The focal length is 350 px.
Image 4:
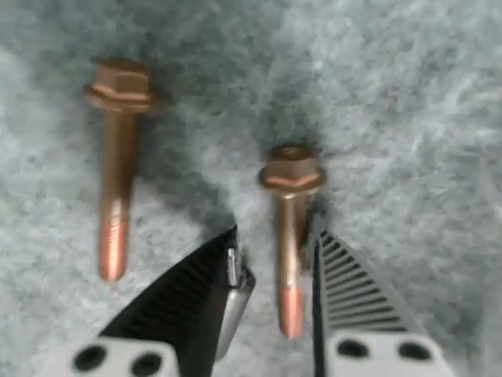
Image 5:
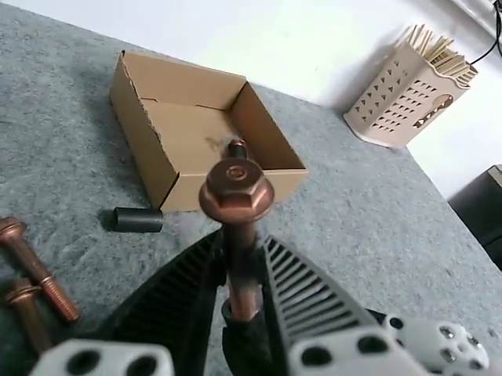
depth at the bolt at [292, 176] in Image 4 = 11.2 centimeters
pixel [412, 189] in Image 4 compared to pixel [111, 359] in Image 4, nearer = Pixel [111, 359] in Image 4
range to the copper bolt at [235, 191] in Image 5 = 9.4 centimeters
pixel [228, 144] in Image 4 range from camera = 11.6 centimeters
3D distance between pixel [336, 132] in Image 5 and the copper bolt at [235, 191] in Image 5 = 50.8 centimeters
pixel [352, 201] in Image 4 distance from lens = 12.5 centimeters
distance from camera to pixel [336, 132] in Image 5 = 57.3 centimeters
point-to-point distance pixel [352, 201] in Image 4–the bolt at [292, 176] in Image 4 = 2.7 centimeters
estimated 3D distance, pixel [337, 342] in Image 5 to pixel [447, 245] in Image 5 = 51.3 centimeters
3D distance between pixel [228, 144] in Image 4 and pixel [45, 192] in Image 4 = 6.4 centimeters
